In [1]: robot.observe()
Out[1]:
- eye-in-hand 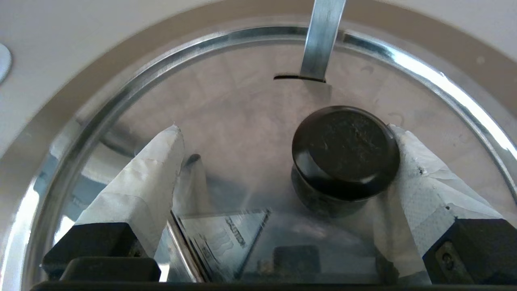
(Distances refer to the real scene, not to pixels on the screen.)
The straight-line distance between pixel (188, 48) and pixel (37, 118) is 98 millimeters.
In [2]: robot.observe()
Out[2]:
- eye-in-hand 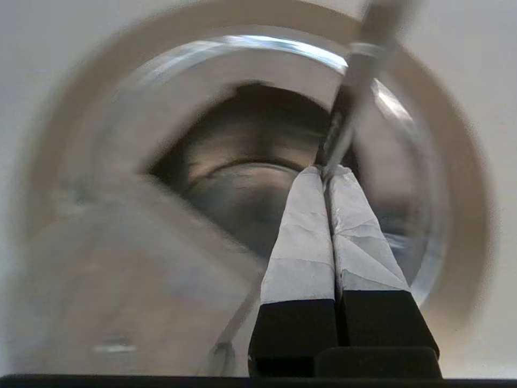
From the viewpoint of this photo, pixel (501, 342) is 209 millimeters away.
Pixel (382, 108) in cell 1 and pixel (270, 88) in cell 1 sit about 63 millimeters from each other.
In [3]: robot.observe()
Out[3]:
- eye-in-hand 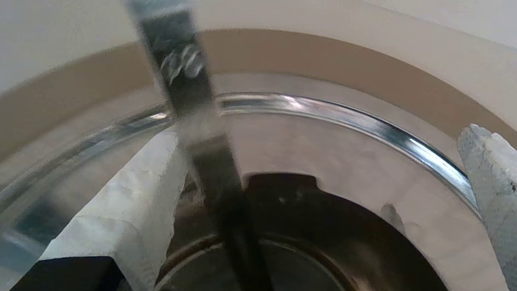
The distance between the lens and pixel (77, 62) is 167 millimeters.
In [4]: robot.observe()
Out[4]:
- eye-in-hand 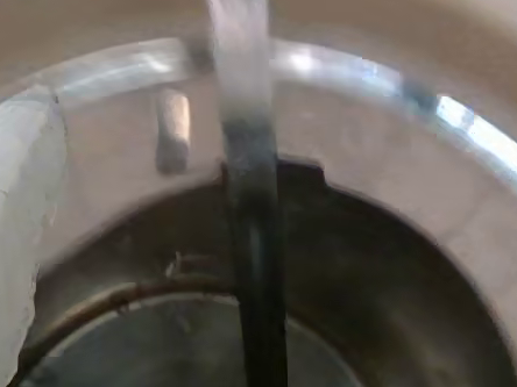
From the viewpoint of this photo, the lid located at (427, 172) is 236 millimeters away.
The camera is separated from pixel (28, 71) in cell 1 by 172 millimeters.
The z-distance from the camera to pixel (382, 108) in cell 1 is 144 millimeters.
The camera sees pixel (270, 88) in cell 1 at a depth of 153 millimeters.
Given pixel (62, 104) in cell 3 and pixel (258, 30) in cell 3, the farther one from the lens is pixel (258, 30) in cell 3.
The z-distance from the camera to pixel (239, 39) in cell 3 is 180 millimeters.
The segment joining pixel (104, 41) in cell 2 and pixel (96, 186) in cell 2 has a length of 116 millimeters.
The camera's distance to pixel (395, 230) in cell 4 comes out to 226 millimeters.
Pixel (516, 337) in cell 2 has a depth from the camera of 209 millimeters.
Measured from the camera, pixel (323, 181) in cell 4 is 228 millimeters away.
